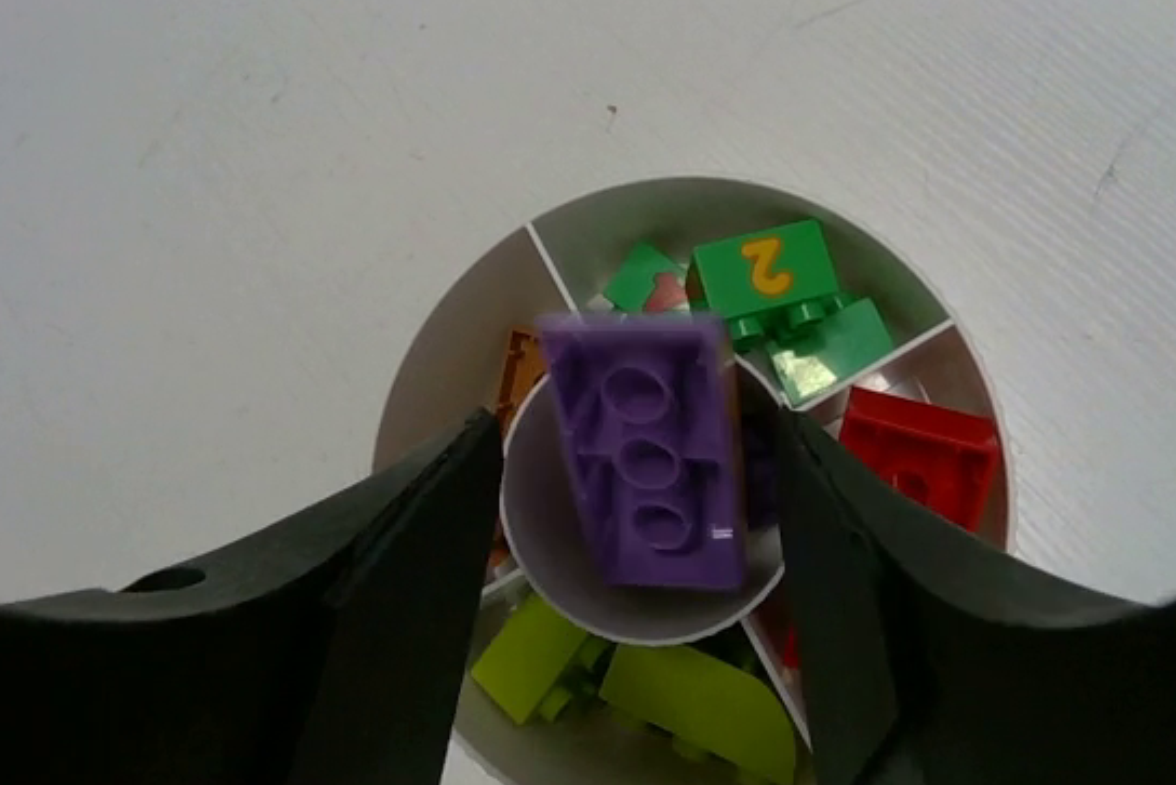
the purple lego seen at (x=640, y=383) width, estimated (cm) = 3.0
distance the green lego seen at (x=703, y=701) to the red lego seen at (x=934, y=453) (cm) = 7.7
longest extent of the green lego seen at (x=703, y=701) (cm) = 4.6
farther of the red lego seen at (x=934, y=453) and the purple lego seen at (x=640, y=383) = red lego
